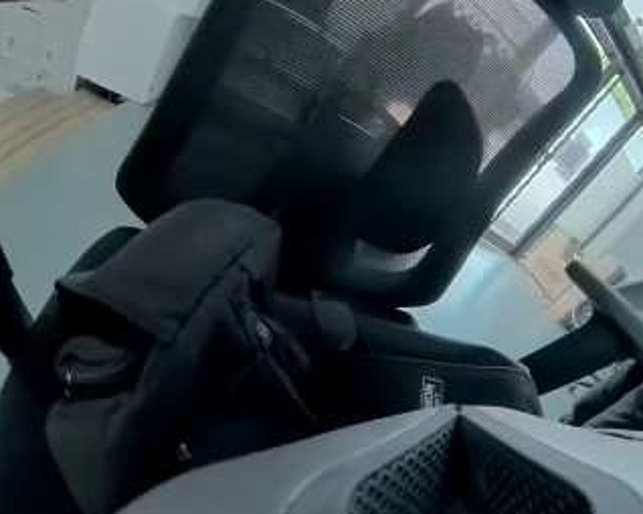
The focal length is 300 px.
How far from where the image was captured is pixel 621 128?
79.42 inches

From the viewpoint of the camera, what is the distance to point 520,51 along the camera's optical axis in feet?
1.000

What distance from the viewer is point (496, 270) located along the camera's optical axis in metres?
2.696

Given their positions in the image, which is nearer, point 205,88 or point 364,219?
point 205,88

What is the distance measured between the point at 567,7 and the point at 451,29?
194mm

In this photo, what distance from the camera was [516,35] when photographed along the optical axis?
0.969 feet

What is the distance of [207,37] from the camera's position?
11.92 inches

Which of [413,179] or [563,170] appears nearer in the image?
[413,179]

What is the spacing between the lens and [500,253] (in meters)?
2.919

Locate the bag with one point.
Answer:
(199, 336)

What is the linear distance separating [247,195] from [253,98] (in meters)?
0.112

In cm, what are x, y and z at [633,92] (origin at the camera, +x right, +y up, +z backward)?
(293.2, 180.6, -175.2)

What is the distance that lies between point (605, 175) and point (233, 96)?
382.6 cm

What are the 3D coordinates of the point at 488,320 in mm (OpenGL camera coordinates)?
(1365, -559, -2276)

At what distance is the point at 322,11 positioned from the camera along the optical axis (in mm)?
298

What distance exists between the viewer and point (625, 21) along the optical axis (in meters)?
1.370

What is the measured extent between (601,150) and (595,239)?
3.901 feet
